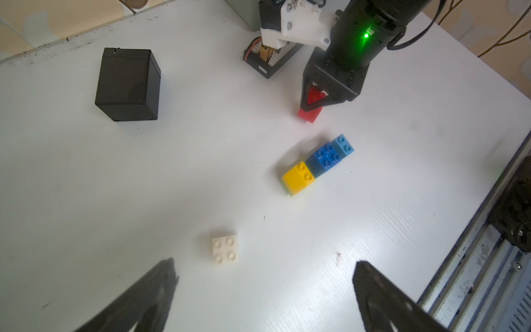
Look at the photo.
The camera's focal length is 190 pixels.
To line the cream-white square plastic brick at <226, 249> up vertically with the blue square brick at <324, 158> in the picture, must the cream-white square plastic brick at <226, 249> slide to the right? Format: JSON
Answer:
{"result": "yes"}
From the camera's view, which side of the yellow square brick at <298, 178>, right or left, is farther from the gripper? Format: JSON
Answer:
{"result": "right"}
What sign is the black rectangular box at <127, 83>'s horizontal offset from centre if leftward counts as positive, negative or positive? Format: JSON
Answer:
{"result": "positive"}
